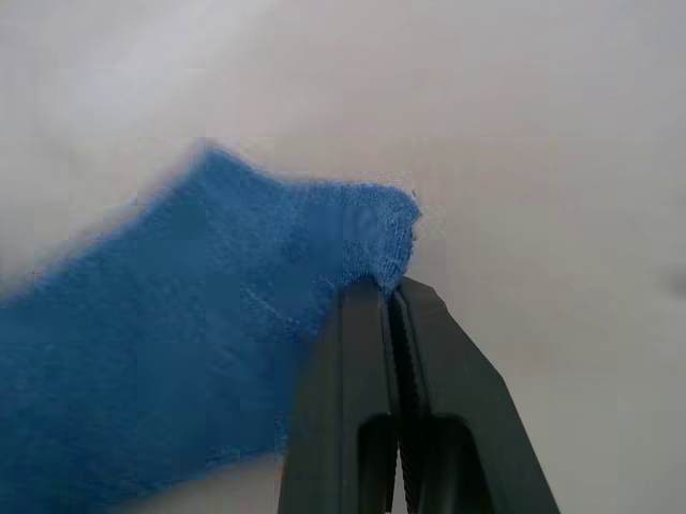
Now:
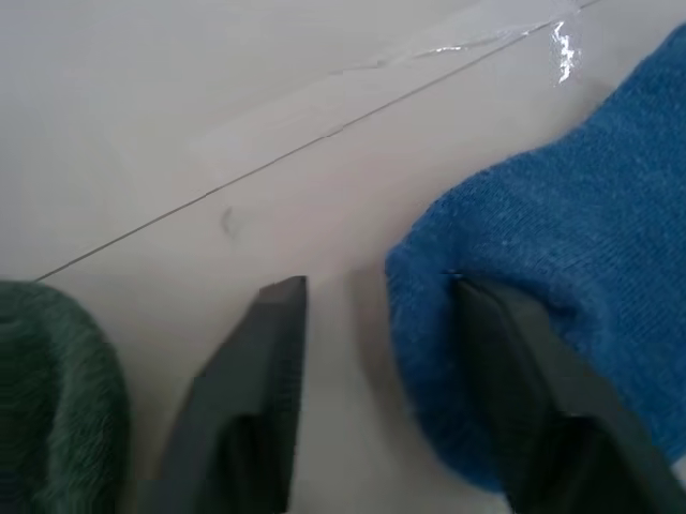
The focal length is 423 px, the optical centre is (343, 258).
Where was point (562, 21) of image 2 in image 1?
out of view
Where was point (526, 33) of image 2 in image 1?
out of view
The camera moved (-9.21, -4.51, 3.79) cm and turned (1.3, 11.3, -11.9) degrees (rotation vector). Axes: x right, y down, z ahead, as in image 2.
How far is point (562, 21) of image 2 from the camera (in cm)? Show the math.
Same point in image 1: out of view, so can't triangulate
Depth ≈ 15.9 cm
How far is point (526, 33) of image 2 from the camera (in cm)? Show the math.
Same point in image 1: out of view, so can't triangulate
Depth ≈ 15.5 cm
